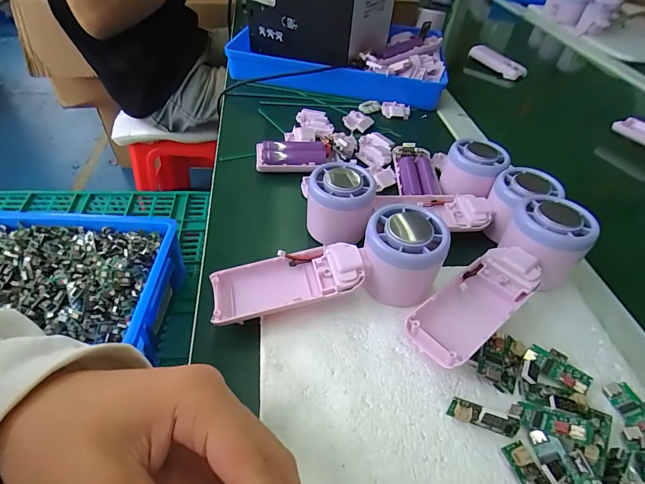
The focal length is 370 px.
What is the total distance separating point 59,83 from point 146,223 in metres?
0.772

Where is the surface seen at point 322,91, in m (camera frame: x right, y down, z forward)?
(0.000, -0.214, 0.521)

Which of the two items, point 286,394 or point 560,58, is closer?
point 286,394

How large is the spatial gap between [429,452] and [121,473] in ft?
0.504

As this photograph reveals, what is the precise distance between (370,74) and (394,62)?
1.96 inches

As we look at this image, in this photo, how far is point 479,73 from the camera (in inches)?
26.53

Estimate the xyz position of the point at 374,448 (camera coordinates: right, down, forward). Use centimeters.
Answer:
(2.9, 11.4, 20.3)

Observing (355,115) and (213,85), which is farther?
(213,85)

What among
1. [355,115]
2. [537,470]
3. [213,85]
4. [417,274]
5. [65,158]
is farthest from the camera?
[65,158]

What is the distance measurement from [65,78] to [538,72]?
52.17 inches

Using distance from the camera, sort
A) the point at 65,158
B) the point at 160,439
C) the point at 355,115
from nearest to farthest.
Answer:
1. the point at 160,439
2. the point at 355,115
3. the point at 65,158

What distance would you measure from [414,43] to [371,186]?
0.342 metres

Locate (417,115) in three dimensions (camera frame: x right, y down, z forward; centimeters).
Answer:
(13.1, -17.5, 50.7)

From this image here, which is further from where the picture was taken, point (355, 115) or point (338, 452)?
point (355, 115)

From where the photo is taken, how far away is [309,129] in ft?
1.460

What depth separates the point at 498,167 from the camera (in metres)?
0.337

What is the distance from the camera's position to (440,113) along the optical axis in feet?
1.698

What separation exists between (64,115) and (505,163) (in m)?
1.911

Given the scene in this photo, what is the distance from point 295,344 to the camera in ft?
0.804

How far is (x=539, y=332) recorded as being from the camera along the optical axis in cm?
25.6

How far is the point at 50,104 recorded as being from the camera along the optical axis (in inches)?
65.40

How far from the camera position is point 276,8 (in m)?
0.503

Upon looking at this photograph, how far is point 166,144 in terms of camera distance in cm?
94.3
